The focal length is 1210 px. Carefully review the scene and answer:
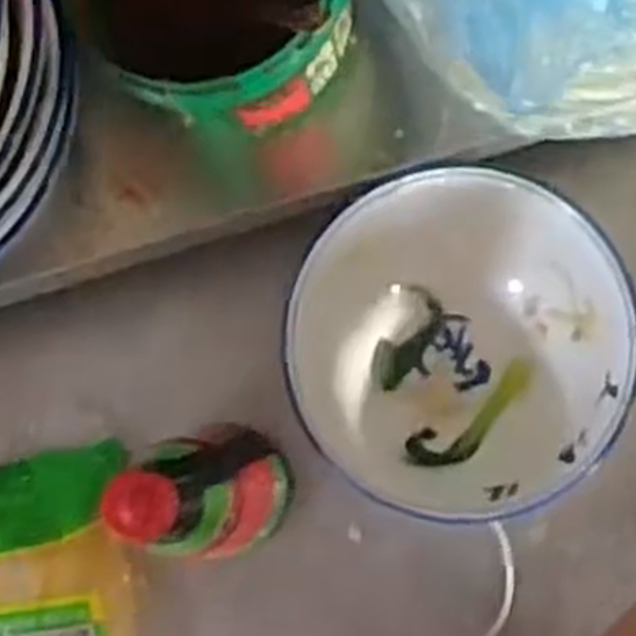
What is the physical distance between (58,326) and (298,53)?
0.246m

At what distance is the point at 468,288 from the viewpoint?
2.266ft

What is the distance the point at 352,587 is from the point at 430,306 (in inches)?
6.59

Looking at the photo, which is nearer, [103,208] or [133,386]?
[103,208]

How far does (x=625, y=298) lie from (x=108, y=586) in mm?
332

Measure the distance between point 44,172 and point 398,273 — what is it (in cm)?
22.4

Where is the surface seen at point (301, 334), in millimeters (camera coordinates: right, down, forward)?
(-9, 9, 639)

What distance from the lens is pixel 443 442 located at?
0.672 m

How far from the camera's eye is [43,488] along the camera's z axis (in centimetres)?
69.7

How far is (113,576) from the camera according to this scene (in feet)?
2.274

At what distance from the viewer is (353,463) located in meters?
0.644

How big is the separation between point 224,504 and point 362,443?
0.344 feet

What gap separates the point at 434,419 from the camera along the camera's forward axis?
0.678m

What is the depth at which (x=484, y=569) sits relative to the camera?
683 millimetres

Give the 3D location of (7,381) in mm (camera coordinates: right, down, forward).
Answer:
(-186, 38, 723)

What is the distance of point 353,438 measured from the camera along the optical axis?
65.1cm

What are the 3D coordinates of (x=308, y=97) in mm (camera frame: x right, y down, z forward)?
(-5, -109, 599)

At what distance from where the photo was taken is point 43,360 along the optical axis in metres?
0.717

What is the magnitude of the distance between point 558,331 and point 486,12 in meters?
0.298

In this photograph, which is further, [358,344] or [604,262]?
[358,344]

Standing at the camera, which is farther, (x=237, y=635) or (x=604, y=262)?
(x=237, y=635)
